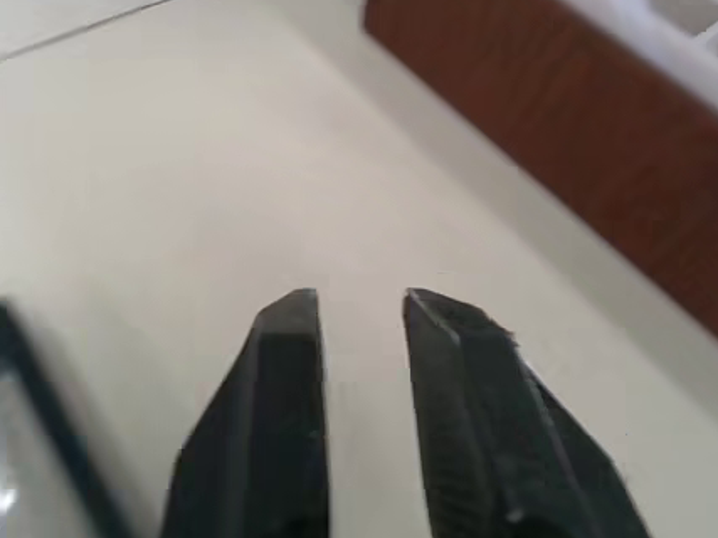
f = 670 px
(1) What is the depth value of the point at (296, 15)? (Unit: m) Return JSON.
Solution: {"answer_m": 0.237}
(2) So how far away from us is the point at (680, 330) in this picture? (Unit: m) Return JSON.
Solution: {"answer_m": 0.190}
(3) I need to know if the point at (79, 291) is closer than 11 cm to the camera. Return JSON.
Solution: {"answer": false}
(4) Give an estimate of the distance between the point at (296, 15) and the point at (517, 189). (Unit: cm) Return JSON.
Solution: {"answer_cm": 10.3}
